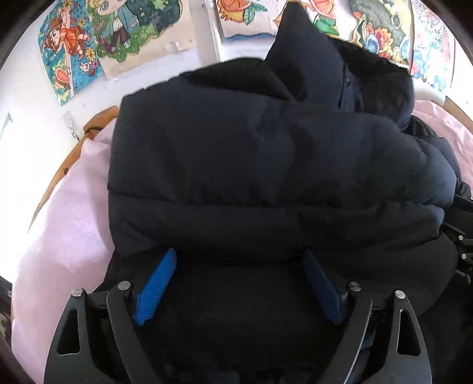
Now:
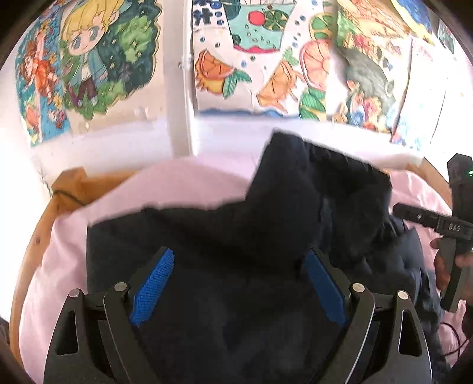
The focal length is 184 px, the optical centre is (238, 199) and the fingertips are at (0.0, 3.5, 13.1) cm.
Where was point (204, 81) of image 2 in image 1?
[227, 13]
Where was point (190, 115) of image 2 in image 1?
[217, 42]
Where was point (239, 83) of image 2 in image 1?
[257, 12]
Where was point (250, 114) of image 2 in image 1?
[271, 35]
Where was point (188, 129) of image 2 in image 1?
[217, 54]
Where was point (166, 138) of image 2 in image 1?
[197, 64]
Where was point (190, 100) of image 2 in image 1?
[217, 30]
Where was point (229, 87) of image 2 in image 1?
[249, 16]
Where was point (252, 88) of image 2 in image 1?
[269, 15]
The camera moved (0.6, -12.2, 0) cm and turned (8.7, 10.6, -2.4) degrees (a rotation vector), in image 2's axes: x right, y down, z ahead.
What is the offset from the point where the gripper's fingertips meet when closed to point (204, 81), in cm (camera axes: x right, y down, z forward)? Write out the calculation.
Same point in image 1: (227, 13)
Lens distortion: too large to triangulate
Depth ≈ 25.2 cm
Right of the camera ≈ -5.5 cm
Down from the camera ≈ -19.4 cm
Offset = (right, down, depth) − fingertips = (-5.5, -19.4, 25.2) − (0.0, 3.5, 13.1) = (-5.5, -22.9, 12.1) cm
Between the fingers? no
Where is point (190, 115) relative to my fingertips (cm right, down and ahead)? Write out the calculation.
Same point in image 1: (217, 42)
Lens distortion: too large to triangulate
Depth ≈ 29.0 cm
Right of the camera ≈ -8.4 cm
Down from the camera ≈ -14.7 cm
Offset = (right, down, depth) − fingertips = (-8.4, -14.7, 29.0) − (0.0, 3.5, 13.1) = (-8.4, -18.2, 15.9) cm
Between the fingers? no
